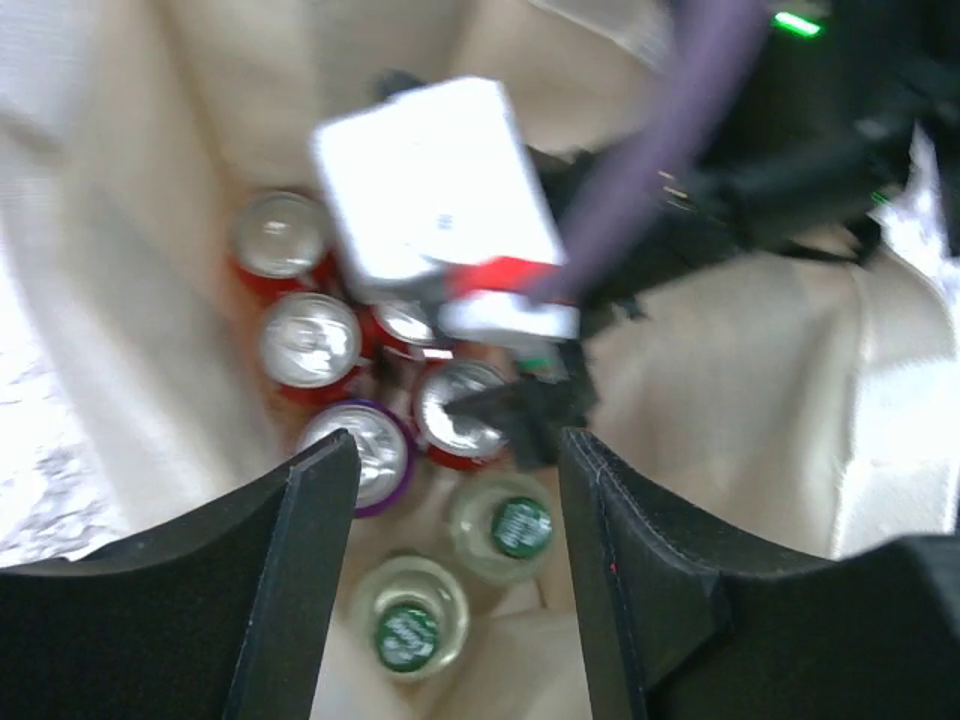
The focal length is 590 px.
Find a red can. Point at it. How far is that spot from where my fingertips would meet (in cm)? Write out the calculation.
Where the fingertips would meet: at (456, 441), depth ≈ 14.9 cm
Red can: at (458, 443), depth ≈ 31.6 cm
Forward = object depth - fingertip depth = 31.6 - 14.9 = 16.7 cm
Right of the fingertips ≈ -0.7 cm
Down from the fingertips ≈ 2.2 cm
Total distance = sqrt(forward^2 + right^2 + down^2) = sqrt(16.7^2 + (-0.7)^2 + 2.2^2) = 16.9 cm
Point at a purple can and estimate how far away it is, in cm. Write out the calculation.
Location: (381, 435)
Opposite edges: (325, 409), (401, 494)
Span in pixels = sqrt((401 - 325)^2 + (494 - 409)^2) = 114 px
True span ≈ 6.1 cm
Depth = focal length * true span / span in pixels = 590 * 6.1 / 114 = 31.6 cm
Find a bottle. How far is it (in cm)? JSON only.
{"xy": [408, 606], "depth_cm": 25.2}
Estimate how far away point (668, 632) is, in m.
0.065
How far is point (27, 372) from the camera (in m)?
0.411
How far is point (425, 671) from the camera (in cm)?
24.6
